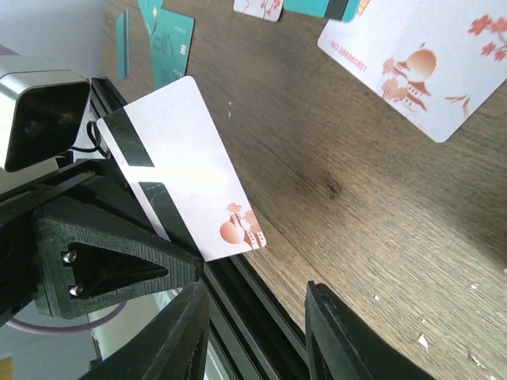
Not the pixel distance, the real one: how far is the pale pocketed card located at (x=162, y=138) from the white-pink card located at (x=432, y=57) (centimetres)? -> 11.7 centimetres
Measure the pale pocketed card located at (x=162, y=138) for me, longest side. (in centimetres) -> 8.5 centimetres
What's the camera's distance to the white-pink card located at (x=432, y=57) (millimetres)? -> 120 millimetres
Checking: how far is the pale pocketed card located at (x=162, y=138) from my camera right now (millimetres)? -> 140 millimetres
